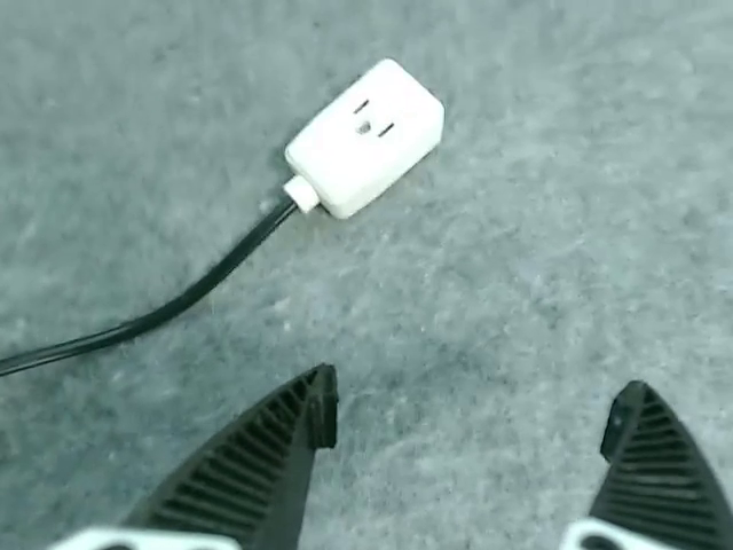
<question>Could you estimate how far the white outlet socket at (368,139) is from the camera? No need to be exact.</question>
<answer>17 centimetres.</answer>
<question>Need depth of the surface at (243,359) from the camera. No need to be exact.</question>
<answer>17 centimetres.</answer>
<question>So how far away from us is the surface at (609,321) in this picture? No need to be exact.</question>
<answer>16 centimetres.</answer>
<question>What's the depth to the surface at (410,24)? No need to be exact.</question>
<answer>20 centimetres.</answer>
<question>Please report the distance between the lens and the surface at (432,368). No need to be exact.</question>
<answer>16 centimetres.</answer>
